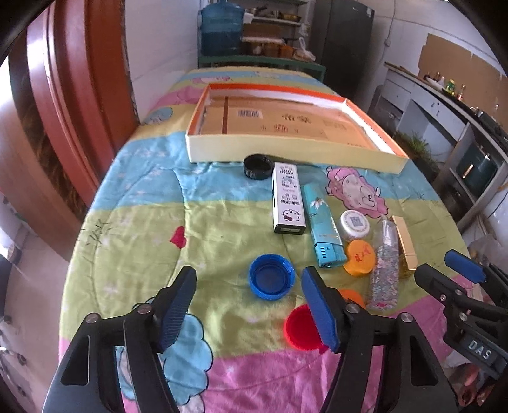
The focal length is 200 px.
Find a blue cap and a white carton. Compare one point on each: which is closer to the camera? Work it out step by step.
Blue cap: pixel (271, 281), depth ≈ 12.6 cm
White carton: pixel (288, 197), depth ≈ 16.5 cm
Compare the depths: 12.6 < 16.5
Closer: blue cap
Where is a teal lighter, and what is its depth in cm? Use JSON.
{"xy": [322, 230], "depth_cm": 14.7}
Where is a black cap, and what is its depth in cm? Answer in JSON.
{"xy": [258, 167], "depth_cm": 19.0}
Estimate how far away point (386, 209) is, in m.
0.181
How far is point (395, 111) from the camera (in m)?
1.058
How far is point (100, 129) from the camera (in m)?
0.191
